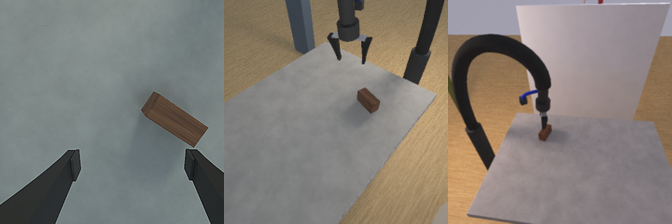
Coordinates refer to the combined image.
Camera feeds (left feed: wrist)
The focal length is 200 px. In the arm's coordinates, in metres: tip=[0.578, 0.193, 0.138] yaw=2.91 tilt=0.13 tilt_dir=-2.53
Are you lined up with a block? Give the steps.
Block: pixel (174, 119)
Going straight down, the gripper lands at: (122, 111)
Gap right in the image ≈ 0.067 m
Gap up in the image ≈ -0.003 m
Image right, in the arm's axes = (cos(yaw), sin(yaw)) = (cos(2.91), sin(2.91)) = (-0.973, 0.230)
Image up, in the arm's axes = (-sin(yaw), cos(yaw)) = (-0.230, -0.973)
Move = gap right * image right + gap up * image up = 0.067 * (-0.973, 0.230) + (-0.003) * (-0.230, -0.973) = (-0.065, 0.018) m
Goal = tip + move = (0.578, 0.193) + (-0.065, 0.018) = (0.513, 0.211) m
Distance to move = sqrt((-0.065)^2 + 0.018^2) = 0.067 m
Lined up (within 0.02 m)? 0.067 >= 0.02, so no
